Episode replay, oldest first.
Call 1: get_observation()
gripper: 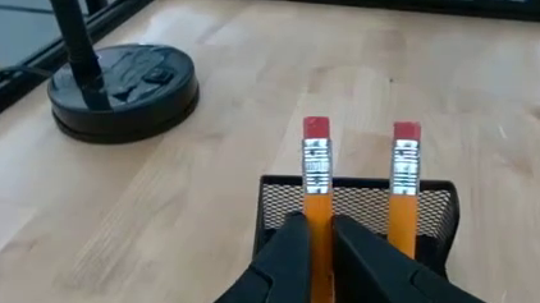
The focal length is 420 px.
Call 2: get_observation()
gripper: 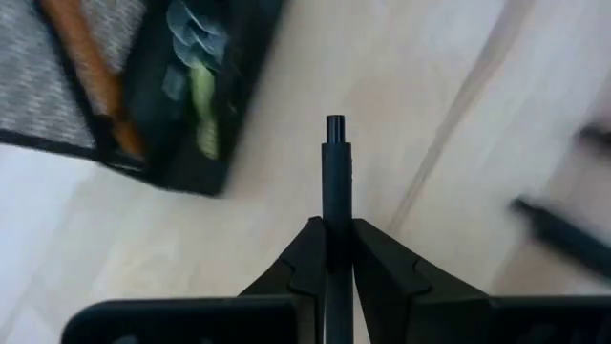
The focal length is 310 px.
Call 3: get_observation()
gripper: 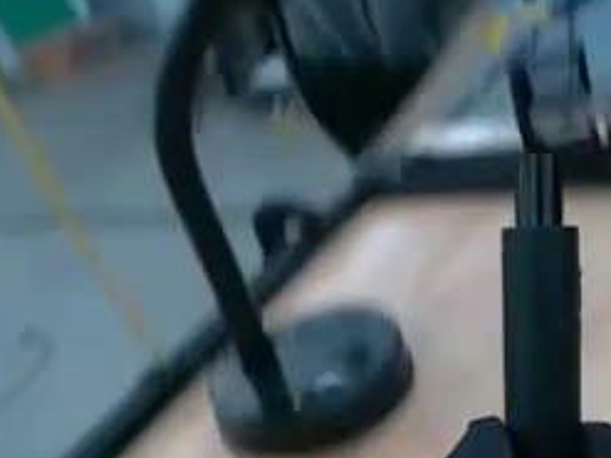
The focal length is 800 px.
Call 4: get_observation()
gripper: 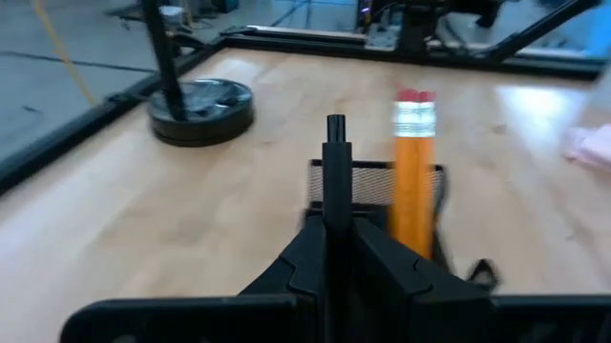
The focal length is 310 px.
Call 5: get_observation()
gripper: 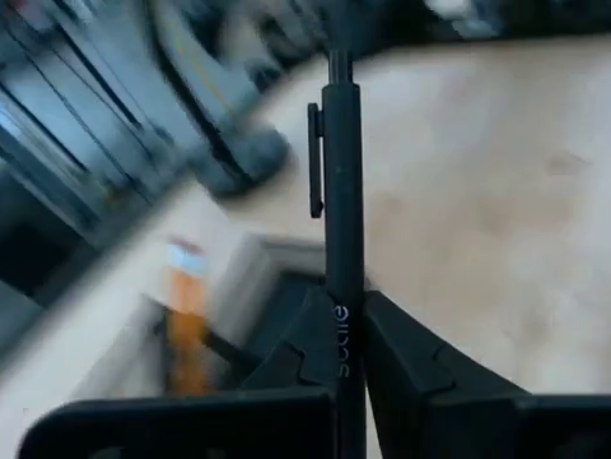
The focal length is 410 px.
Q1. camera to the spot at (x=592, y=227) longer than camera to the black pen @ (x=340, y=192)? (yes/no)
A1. yes

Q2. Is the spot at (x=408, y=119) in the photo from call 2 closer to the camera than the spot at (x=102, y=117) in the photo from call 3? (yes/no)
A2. yes

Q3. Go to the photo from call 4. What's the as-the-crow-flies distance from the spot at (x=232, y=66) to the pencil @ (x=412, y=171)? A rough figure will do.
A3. roughly 0.48 metres

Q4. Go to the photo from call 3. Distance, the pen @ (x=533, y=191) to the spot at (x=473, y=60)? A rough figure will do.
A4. roughly 0.29 metres

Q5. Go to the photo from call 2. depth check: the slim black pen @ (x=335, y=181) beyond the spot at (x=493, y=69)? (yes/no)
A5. no

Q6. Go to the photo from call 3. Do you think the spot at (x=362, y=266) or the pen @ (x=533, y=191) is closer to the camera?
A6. the pen @ (x=533, y=191)

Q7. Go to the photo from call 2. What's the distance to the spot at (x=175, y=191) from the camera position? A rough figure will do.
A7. roughly 0.18 metres

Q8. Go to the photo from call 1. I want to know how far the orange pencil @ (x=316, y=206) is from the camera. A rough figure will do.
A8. roughly 0.11 metres

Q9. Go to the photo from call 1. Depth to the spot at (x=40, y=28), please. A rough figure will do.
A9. roughly 2.59 metres

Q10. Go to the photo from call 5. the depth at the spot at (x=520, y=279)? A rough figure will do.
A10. roughly 0.31 metres

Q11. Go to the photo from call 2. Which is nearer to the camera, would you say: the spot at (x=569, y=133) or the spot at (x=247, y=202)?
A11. the spot at (x=569, y=133)

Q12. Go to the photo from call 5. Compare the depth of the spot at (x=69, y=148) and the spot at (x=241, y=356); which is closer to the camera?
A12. the spot at (x=241, y=356)

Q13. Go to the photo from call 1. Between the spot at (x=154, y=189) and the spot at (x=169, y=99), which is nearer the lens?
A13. the spot at (x=154, y=189)

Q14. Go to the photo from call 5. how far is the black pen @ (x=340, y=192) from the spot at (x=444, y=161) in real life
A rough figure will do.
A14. roughly 0.36 metres

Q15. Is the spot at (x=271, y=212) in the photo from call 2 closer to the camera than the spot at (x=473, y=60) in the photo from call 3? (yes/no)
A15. yes

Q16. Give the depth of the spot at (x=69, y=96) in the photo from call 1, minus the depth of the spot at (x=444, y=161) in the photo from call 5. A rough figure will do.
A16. -0.09 metres

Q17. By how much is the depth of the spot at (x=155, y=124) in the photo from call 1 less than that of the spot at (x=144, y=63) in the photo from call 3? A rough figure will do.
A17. 5.99 metres

